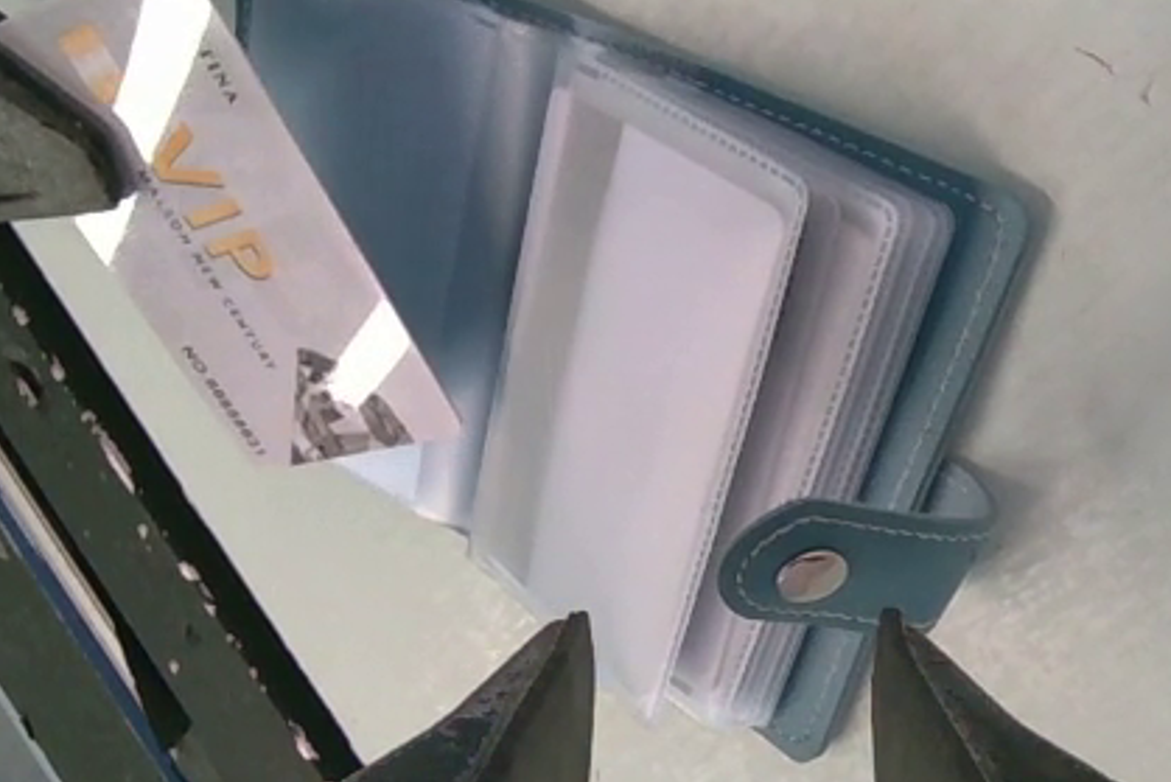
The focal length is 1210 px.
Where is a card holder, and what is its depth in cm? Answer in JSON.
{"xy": [710, 295], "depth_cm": 17.4}
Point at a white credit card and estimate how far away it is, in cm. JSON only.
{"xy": [231, 253], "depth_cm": 20.0}
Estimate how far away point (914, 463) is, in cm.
17.9
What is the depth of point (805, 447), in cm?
17.8
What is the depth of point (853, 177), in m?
0.164
